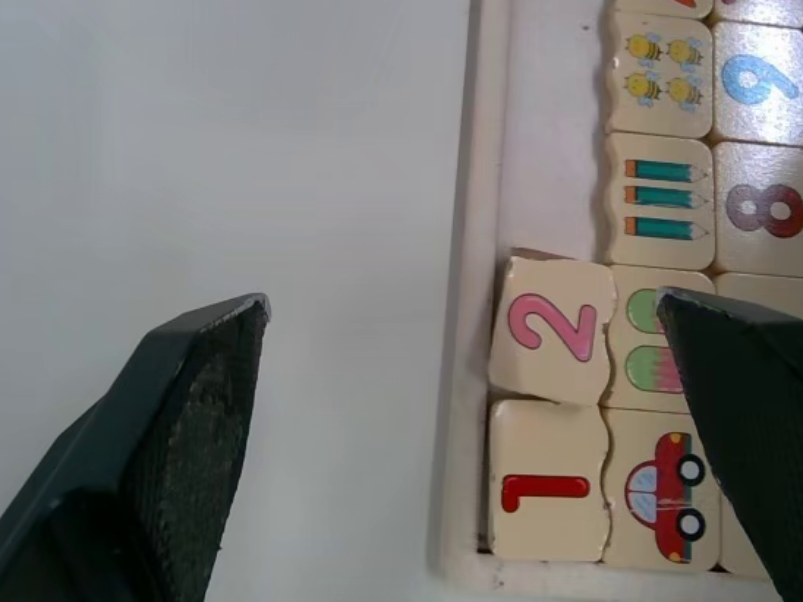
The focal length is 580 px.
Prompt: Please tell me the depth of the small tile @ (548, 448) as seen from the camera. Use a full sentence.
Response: The small tile @ (548, 448) has a depth from the camera of 5.5 inches.

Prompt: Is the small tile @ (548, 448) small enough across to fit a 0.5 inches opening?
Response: No.

